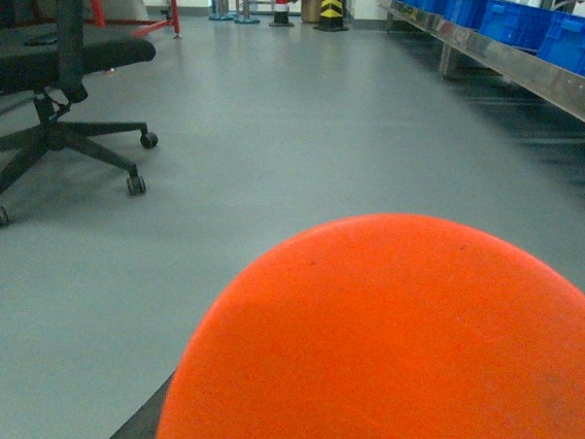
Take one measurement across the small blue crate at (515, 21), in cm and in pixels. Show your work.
Actual size ≈ 15.2 cm
Opposite edges: (510, 45), (520, 4)
Size in the image = √((520 - 510)² + (45 - 4)²) = 42 px
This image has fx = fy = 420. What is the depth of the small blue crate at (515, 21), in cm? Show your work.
Distance = focal length × actual size / size in the image = 420 × 15.2 / 42 = 152.0 cm
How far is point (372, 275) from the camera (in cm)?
8.4
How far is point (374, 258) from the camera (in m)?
0.09
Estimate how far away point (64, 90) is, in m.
1.10
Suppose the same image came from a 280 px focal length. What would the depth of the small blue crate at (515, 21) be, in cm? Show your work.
Distance = focal length × actual size / size in the image = 280 × 15.2 / 42 = 101.3 cm
